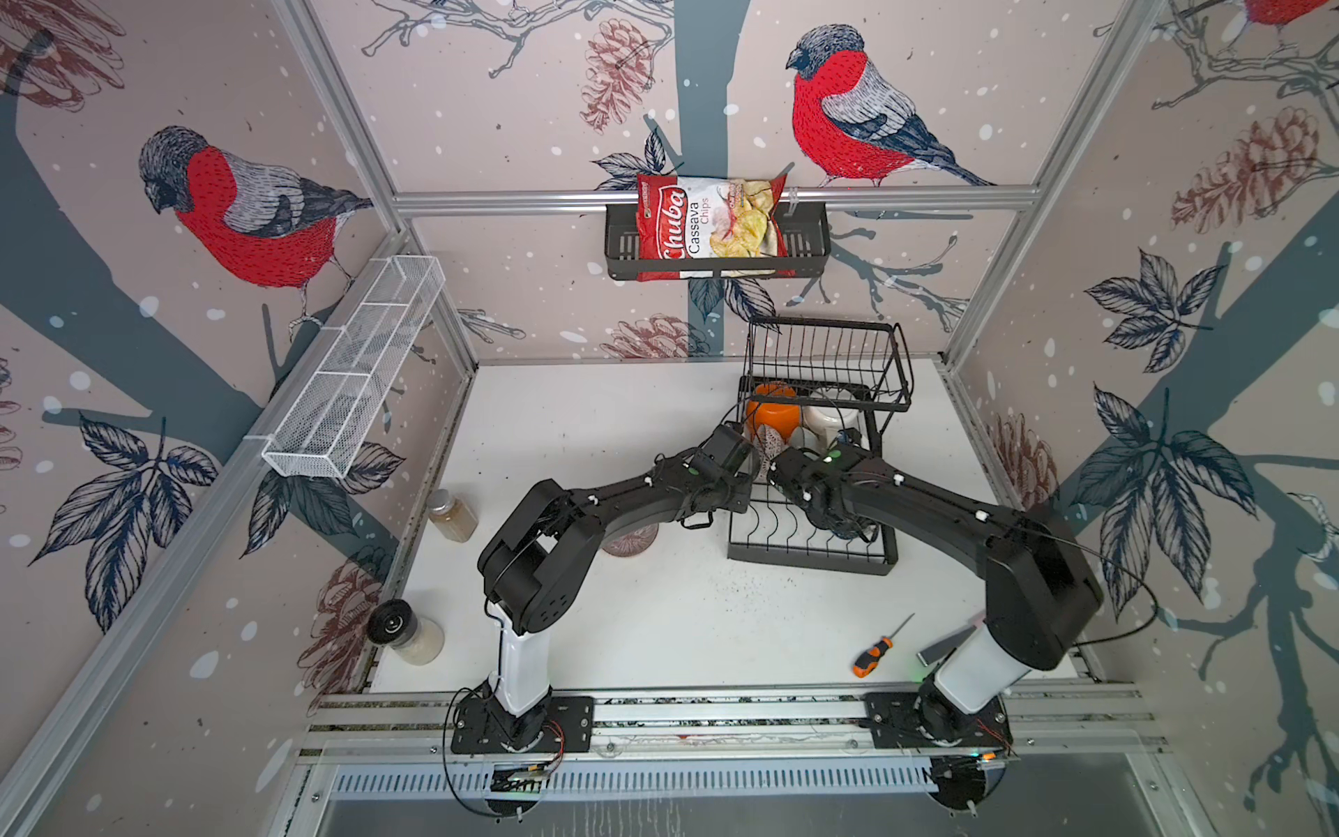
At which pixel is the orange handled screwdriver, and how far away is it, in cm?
(868, 662), 79.0 cm
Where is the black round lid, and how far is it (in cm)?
(392, 612), 74.2 cm
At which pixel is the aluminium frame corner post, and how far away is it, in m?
(296, 17), 0.714 m
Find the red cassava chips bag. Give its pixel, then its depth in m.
(676, 215), 0.882 m
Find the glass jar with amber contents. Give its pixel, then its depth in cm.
(450, 515), 88.2 cm
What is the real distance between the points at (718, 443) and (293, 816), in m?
0.772
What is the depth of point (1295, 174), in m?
0.548
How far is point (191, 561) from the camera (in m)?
0.538
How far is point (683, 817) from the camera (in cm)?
67.9
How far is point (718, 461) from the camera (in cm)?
73.1
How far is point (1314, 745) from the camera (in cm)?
55.9
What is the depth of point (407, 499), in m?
1.020
